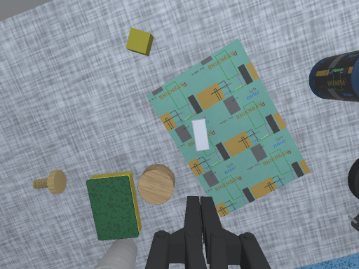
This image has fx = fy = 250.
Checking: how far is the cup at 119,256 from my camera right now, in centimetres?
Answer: Close to 38.6 cm.
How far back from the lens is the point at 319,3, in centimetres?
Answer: Its depth is about 35.3 cm.
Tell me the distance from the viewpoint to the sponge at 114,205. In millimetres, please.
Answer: Its depth is about 399 mm.
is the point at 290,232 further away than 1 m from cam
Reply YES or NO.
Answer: NO
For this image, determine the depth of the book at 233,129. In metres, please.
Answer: 0.362 m or so.
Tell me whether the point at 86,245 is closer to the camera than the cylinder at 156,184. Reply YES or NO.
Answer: NO
